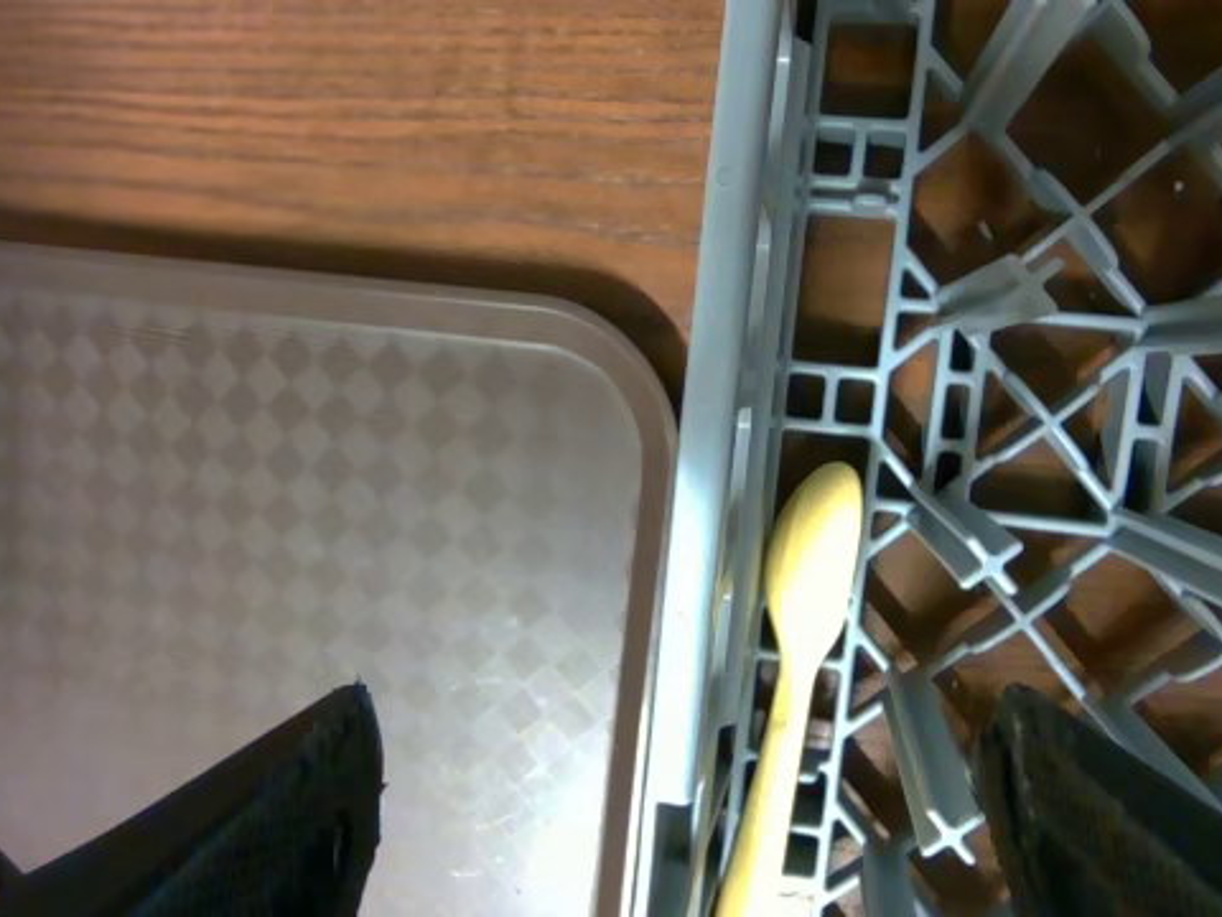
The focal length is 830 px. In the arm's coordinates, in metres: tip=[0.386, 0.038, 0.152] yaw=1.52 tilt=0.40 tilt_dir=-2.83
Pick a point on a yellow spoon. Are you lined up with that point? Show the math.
Yellow spoon: at (813, 556)
Where the gripper would land: (722, 622)
Gap right in the image ≈ 0.018 m
Gap up in the image ≈ 0.002 m
Image right, in the arm's axes = (cos(yaw), sin(yaw)) = (cos(1.52), sin(1.52)) = (0.051, 0.999)
Image up, in the arm's axes = (-sin(yaw), cos(yaw)) = (-0.999, 0.051)
Move = gap right * image right + gap up * image up = 0.018 * (0.051, 0.999) + 0.002 * (-0.999, 0.051) = (-0.001, 0.018) m
Goal = tip + move = (0.386, 0.038) + (-0.001, 0.018) = (0.385, 0.056) m
Distance to move = sqrt((-0.001)^2 + 0.018^2) = 0.018 m
Lined up (within 0.02 m)? 0.018 < 0.02, so yes
